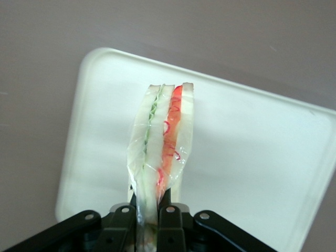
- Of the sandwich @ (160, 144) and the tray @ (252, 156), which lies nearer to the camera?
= sandwich
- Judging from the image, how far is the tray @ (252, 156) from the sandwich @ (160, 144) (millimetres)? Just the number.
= 210
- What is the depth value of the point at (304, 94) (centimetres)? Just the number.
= 28.9
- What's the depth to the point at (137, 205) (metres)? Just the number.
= 0.125
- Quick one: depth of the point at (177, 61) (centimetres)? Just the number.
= 27.3
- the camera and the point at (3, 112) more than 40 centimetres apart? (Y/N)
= N
